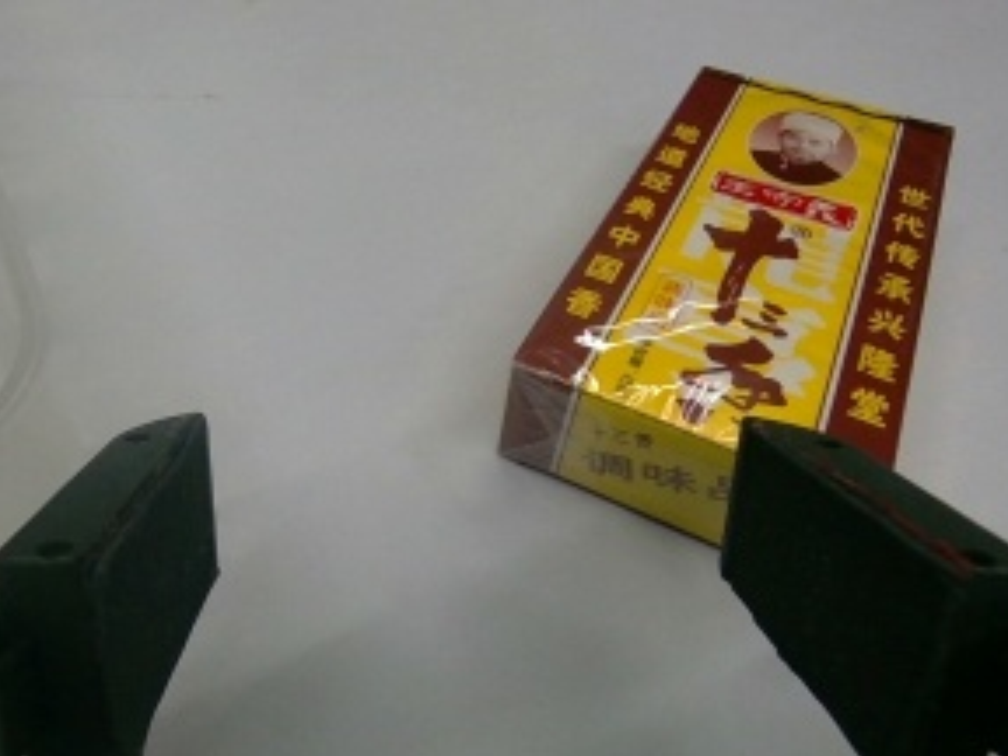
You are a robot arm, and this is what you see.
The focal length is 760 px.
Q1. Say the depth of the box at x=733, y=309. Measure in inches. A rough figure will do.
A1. 5

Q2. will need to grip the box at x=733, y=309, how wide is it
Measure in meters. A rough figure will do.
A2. 0.06

